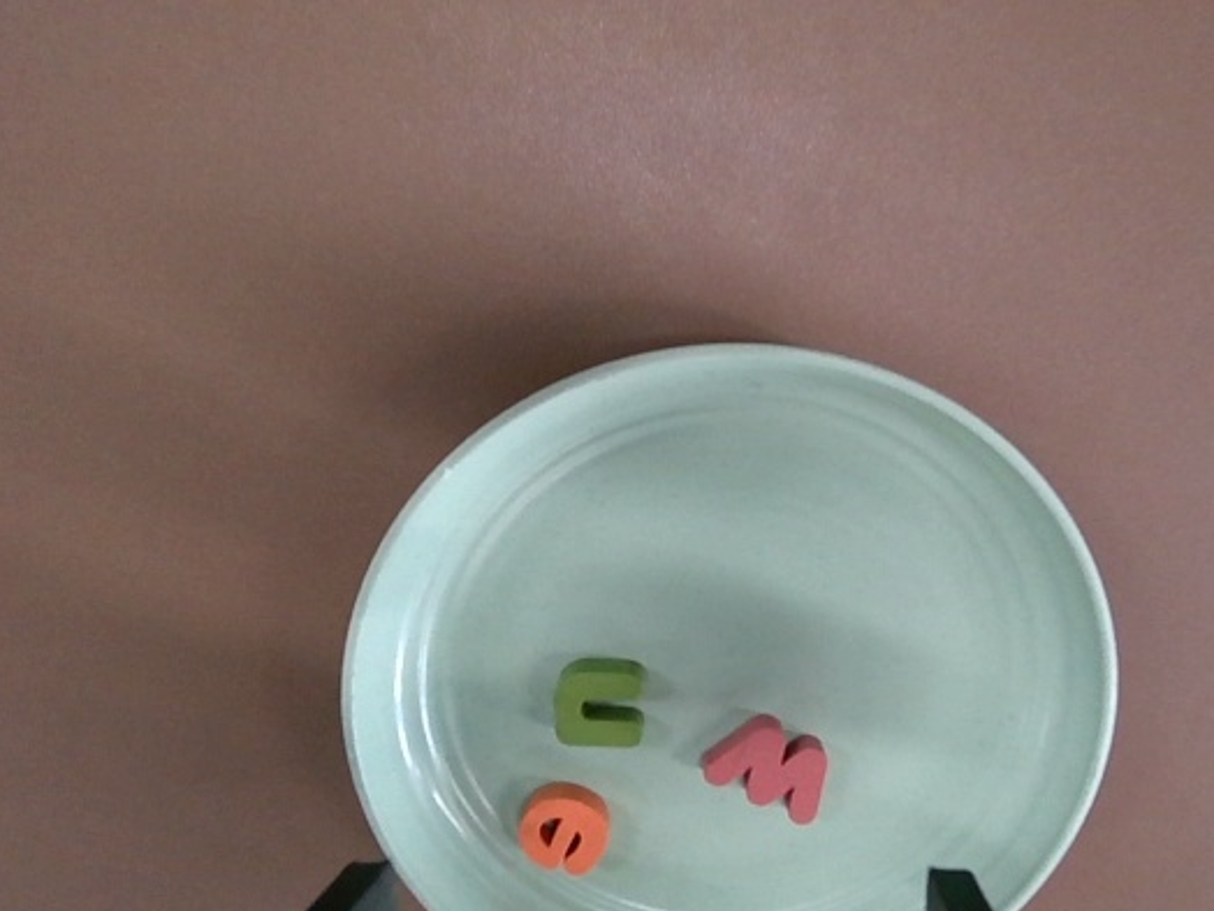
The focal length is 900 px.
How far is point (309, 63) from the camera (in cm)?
20.1
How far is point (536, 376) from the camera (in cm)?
22.6
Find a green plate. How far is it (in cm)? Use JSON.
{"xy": [781, 527], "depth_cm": 23.8}
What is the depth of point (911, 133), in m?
0.211
